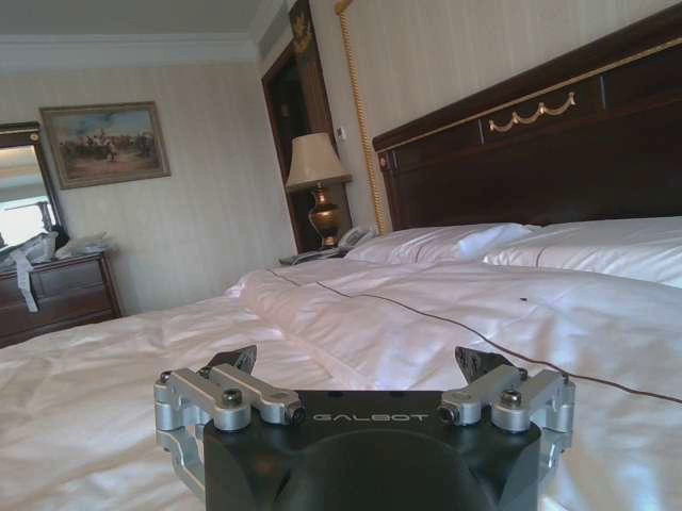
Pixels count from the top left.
Operator: Which is the more distant of the surface at (180, 164) and the surface at (246, 291)?
Robot: surface at (180, 164)
Operator: Depth reading at the surface at (76, 164)? In feet, please.
Robot: 10.5
Operator: How far away from the viewer does the surface at (437, 287) sit? In feet, please.
Robot: 2.7
Operator: From the viewpoint of this shot, is the surface at (471, 327) under 0.98 ft away? Reply YES or NO.
Robot: NO
